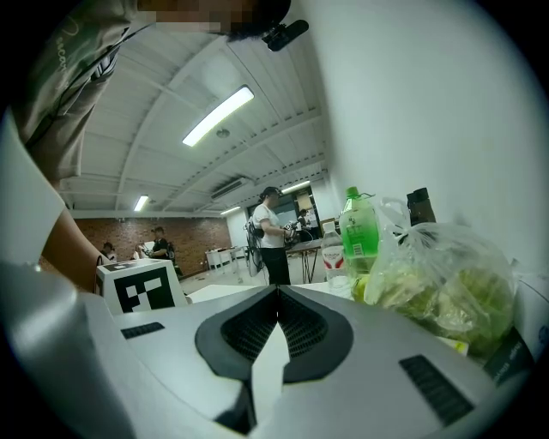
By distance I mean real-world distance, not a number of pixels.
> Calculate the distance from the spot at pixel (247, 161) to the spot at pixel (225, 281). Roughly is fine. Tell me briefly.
Roughly 3.2m.
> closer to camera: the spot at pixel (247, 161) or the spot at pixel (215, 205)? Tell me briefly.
The spot at pixel (247, 161), it seems.
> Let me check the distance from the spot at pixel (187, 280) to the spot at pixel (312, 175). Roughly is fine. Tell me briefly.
About 5.9m.
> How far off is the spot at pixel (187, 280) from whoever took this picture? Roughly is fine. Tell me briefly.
About 3.7m.
